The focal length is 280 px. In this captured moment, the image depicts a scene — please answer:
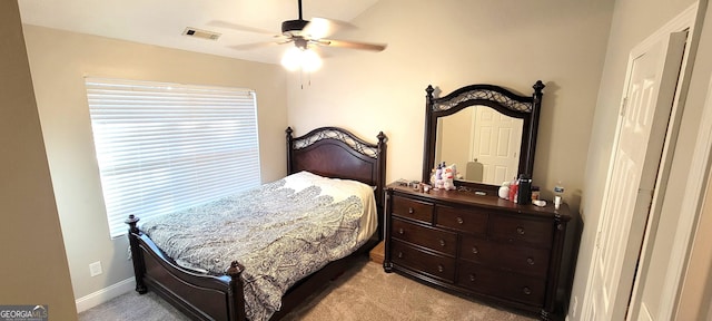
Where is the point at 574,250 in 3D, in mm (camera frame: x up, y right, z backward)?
(-731, 1785, -2324)

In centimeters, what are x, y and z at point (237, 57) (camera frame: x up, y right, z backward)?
(119, -137, -330)

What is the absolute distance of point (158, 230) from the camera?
2.33 m

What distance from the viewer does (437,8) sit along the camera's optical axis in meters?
2.78

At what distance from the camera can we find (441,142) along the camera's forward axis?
2.88 metres

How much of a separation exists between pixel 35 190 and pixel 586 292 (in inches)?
97.1

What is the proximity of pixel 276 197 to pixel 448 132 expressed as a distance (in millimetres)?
1949

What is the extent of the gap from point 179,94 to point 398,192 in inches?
95.2

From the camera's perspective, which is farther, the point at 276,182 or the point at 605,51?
the point at 276,182

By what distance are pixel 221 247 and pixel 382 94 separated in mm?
2198

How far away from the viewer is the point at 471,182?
2.74m

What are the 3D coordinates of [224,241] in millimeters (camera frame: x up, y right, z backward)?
(-599, -979, -2113)

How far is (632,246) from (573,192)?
1.72 metres

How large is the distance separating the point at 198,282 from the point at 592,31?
338 cm

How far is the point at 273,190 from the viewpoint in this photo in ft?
11.1

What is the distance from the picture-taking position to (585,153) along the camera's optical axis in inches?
91.1

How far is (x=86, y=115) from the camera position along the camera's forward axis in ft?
7.58

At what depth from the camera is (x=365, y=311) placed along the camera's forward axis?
240 centimetres

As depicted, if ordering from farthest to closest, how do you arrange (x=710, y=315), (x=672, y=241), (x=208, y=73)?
1. (x=208, y=73)
2. (x=672, y=241)
3. (x=710, y=315)

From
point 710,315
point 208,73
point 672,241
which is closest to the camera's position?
point 710,315

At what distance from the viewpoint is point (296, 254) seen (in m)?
2.16

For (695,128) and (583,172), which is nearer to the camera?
(695,128)
